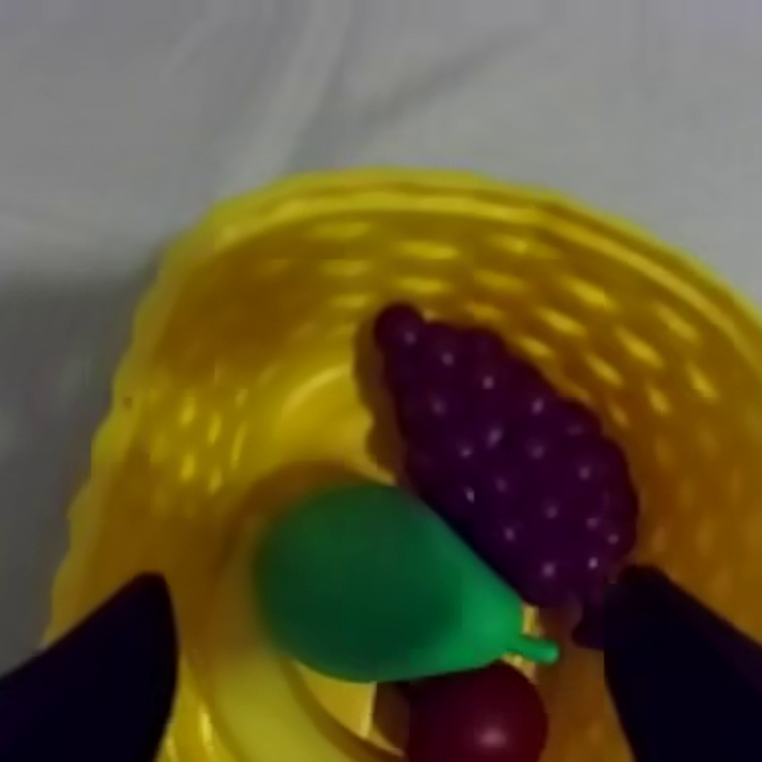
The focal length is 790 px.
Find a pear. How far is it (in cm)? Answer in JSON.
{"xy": [375, 588], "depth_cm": 23.3}
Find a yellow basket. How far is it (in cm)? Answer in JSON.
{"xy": [710, 363], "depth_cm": 22.9}
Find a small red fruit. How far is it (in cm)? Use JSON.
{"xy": [477, 712], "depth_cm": 23.7}
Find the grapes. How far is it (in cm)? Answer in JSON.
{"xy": [507, 456], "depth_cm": 25.1}
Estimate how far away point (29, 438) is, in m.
0.297
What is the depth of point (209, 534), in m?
0.262
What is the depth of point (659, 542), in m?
0.260
